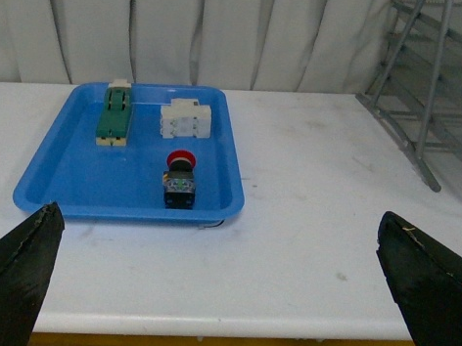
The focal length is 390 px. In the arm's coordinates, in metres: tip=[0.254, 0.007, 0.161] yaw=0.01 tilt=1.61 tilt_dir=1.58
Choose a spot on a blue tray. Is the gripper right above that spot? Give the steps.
Blue tray: pixel (97, 183)
Going straight down, the gripper lands: below the picture
Offset right in the picture ≈ -0.105 m
Offset up in the picture ≈ 0.334 m
Picture right, in the arm's axes = (cos(yaw), sin(yaw)) = (cos(0.01), sin(0.01)) = (1.000, 0.010)
Picture up, in the arm's axes = (-sin(yaw), cos(yaw)) = (-0.010, 1.000)
Move = offset right * picture right + offset up * picture up = -0.105 * (1.000, 0.010) + 0.334 * (-0.010, 1.000) = (-0.108, 0.333) m
Target = tip + move = (0.254, 0.007) + (-0.108, 0.333) = (0.146, 0.340) m
Distance to move = sqrt((-0.108)^2 + 0.333^2) = 0.350 m
Lined up (within 0.02 m)? 0.350 >= 0.02, so no
